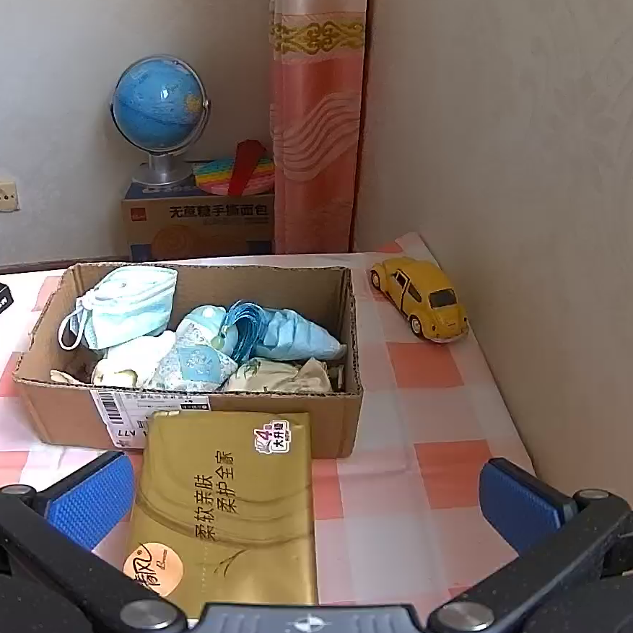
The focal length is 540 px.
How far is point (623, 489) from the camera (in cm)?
25.6
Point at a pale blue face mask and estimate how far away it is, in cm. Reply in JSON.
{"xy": [125, 302], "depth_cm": 36.4}
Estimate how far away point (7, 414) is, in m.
0.378
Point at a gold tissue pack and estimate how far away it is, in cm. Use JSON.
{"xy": [230, 504], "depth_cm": 26.1}
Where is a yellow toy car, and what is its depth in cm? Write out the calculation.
Position in the image: (421, 299)
Edges: (401, 316), (447, 275)
Apparent size = √((447 − 401)² + (316 − 275)²) = 62 px
Physical size ≈ 5.4 cm
Depth = focal length × physical size ÷ apparent size = 540 × 5.4 ÷ 62 = 47.0 cm
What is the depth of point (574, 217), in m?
0.305
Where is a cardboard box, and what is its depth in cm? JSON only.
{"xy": [75, 403], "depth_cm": 32.0}
